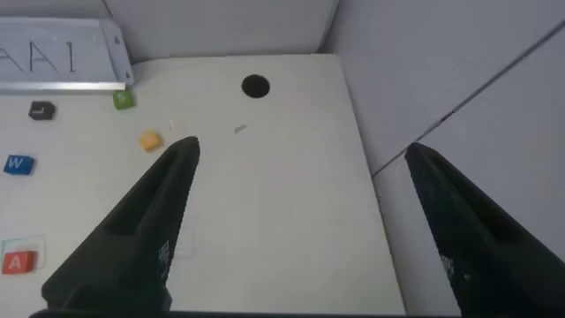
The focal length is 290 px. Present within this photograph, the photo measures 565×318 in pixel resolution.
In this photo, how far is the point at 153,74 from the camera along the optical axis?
0.58 m

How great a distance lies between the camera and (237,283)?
461 mm

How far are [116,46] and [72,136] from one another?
0.592ft

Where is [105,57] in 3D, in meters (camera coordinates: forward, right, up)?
(0.513, -0.316, 0.188)

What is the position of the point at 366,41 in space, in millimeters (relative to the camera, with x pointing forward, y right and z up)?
(542, 164, 230)

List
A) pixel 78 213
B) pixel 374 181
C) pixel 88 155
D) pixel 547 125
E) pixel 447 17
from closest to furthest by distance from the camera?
pixel 547 125 < pixel 447 17 < pixel 78 213 < pixel 88 155 < pixel 374 181

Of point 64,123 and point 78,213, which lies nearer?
point 78,213

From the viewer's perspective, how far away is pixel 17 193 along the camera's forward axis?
1.535 ft

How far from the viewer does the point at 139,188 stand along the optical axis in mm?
91

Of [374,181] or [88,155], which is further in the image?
[374,181]

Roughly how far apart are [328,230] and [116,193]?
374mm

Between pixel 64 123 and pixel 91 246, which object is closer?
pixel 91 246

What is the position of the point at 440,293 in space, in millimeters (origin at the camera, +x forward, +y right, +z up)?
(442, 250, -205)

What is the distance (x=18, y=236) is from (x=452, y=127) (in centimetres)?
66.2

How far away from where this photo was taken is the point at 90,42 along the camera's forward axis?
0.49 meters

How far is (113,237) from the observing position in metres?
0.07

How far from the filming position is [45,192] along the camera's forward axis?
0.47 meters

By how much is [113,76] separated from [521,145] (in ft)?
2.07

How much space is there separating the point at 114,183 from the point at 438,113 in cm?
52.8

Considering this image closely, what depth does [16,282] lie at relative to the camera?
42.3 centimetres

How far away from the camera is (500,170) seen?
319 millimetres

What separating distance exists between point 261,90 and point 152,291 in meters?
0.56

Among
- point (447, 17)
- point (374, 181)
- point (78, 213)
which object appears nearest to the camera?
point (447, 17)
